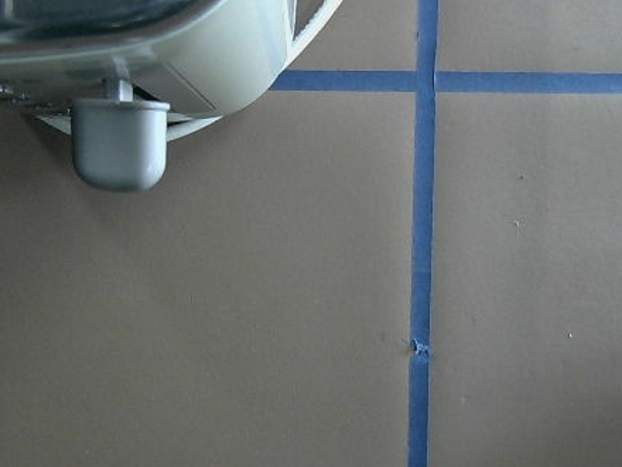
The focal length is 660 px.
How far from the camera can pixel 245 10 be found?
0.570 feet

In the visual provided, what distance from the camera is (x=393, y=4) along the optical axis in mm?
323

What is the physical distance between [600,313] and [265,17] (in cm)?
23.5

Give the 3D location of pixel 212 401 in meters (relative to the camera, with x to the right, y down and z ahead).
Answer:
(-0.050, 0.086, 0.334)

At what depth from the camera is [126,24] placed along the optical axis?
148 millimetres

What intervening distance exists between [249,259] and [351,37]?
12.0cm

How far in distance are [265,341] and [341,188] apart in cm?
8.6

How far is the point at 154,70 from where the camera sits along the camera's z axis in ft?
0.59

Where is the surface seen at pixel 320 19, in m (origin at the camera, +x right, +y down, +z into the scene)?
(0.004, -0.102, 0.316)

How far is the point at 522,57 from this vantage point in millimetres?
326

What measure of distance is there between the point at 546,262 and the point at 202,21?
236 mm

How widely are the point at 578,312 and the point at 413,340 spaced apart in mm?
86

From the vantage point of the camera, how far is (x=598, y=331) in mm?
335

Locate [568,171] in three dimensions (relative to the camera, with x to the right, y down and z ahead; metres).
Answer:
(0.129, -0.031, 0.330)

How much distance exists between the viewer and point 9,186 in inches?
12.82

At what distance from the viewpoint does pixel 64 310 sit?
0.33m

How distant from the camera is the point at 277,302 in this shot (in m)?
0.33

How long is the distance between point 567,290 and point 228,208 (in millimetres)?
177
